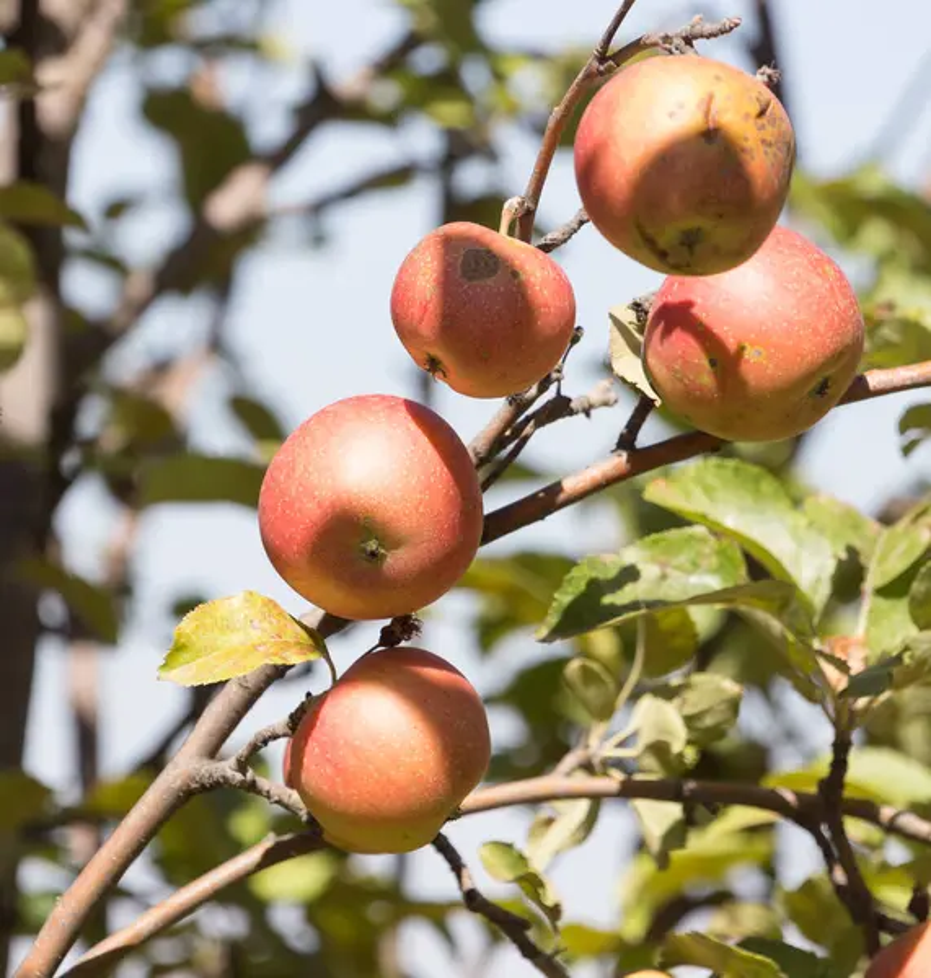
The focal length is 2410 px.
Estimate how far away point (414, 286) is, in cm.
71.9
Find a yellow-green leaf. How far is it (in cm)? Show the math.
Pixel: (237, 641)
Edge pixels: (168, 652), (315, 631)
Apparent size = √((315 - 168)² + (652 - 631)²) = 148 px
Actual size ≈ 4.5 cm
Depth = focal length × actual size / apparent size = 2410 × 4.5 / 148 = 73.3 cm
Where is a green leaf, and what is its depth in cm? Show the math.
Pixel: (641, 581)
Edge pixels: (540, 626), (737, 548)
Apparent size = √((737 - 540)² + (626 - 548)²) = 212 px
Actual size ≈ 7.6 cm
Depth = focal length × actual size / apparent size = 2410 × 7.6 / 212 = 86.4 cm
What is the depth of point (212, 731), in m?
0.762
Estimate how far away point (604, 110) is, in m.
0.698
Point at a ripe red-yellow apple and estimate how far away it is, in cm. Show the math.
Pixel: (370, 507)
Edge pixels: (302, 595), (441, 418)
Apparent size = √((441 - 302)² + (595 - 418)²) = 225 px
Actual size ≈ 6.8 cm
Depth = focal length × actual size / apparent size = 2410 × 6.8 / 225 = 72.8 cm
